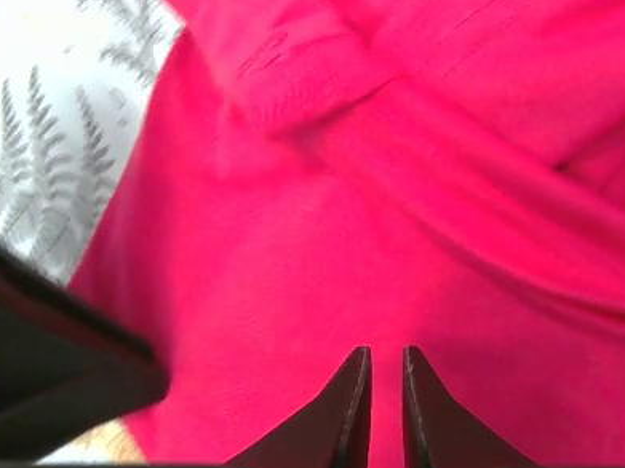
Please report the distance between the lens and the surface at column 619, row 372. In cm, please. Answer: 14.4 centimeters
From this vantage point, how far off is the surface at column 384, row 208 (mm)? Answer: 182 millimeters
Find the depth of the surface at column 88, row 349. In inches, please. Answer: 7.9 inches
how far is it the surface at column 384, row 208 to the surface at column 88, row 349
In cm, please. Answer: 10.2 centimeters
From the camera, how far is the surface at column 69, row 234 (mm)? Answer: 273 millimeters
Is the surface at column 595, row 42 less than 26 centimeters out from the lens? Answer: yes
